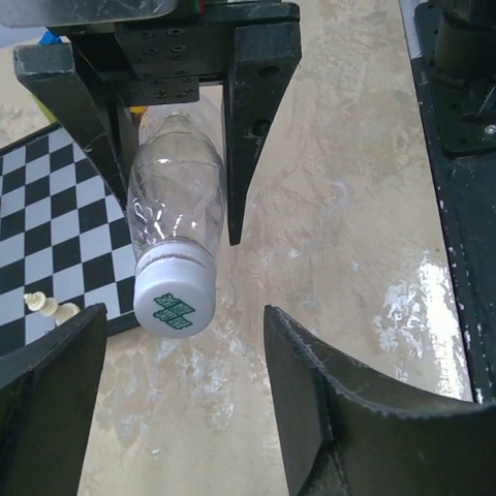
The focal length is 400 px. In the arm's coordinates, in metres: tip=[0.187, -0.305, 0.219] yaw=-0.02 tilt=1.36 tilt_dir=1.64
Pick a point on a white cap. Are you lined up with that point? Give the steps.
White cap: at (175, 273)
Spot straight below the gripper: (183, 317)
Offset right in the image: about 0.004 m
Offset up in the image: about 0.010 m
Image right, in the arm's axes = (cos(yaw), sin(yaw)) = (cos(-0.02), sin(-0.02)) = (1.000, -0.020)
Image up, in the arm's axes = (-sin(yaw), cos(yaw)) = (0.020, 1.000)
Move = offset right * image right + offset up * image up = 0.004 * (1.000, -0.020) + 0.010 * (0.020, 1.000) = (0.004, 0.010) m
Target = tip + move = (0.187, -0.305) + (0.004, 0.010) = (0.191, -0.295) m
Distance to move = sqrt(0.004^2 + 0.010^2) = 0.011 m
Lined up (within 0.02 m)? 0.011 < 0.02, so yes
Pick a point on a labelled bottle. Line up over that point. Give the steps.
Labelled bottle: at (175, 212)
Spot straight below the gripper: (183, 317)
Offset right in the image: about -0.002 m
Offset up in the image: about 0.042 m
Image right, in the arm's axes = (cos(yaw), sin(yaw)) = (cos(-0.02), sin(-0.02)) = (1.000, -0.020)
Image up, in the arm's axes = (-sin(yaw), cos(yaw)) = (0.020, 1.000)
Move = offset right * image right + offset up * image up = -0.002 * (1.000, -0.020) + 0.042 * (0.020, 1.000) = (-0.001, 0.042) m
Target = tip + move = (0.187, -0.305) + (-0.001, 0.042) = (0.186, -0.263) m
Distance to move = sqrt((-0.001)^2 + 0.042^2) = 0.042 m
Already lined up (within 0.02 m)? 0.042 >= 0.02, so no
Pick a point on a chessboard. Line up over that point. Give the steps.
Chessboard: at (56, 238)
Spot straight below the gripper: (183, 317)
Offset right in the image: about -0.231 m
Offset up in the image: about 0.174 m
Image right, in the arm's axes = (cos(yaw), sin(yaw)) = (cos(-0.02), sin(-0.02)) = (1.000, -0.020)
Image up, in the arm's axes = (-sin(yaw), cos(yaw)) = (0.020, 1.000)
Move = offset right * image right + offset up * image up = -0.231 * (1.000, -0.020) + 0.174 * (0.020, 1.000) = (-0.228, 0.179) m
Target = tip + move = (0.187, -0.305) + (-0.228, 0.179) = (-0.041, -0.126) m
Distance to move = sqrt((-0.228)^2 + 0.179^2) = 0.290 m
Already lined up (within 0.02 m)? 0.290 >= 0.02, so no
